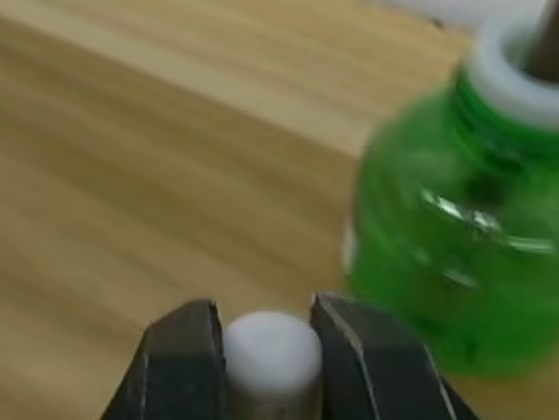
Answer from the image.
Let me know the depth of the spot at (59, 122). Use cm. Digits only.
18.4
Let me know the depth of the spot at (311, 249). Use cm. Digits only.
16.4
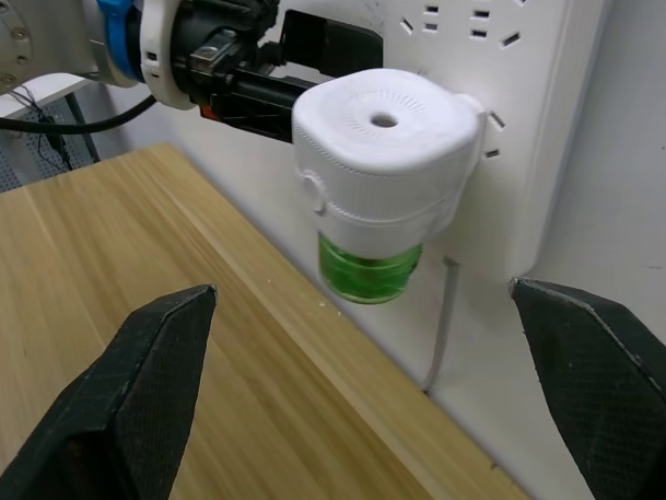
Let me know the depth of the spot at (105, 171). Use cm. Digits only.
62.1
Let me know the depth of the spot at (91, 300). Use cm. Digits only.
43.6
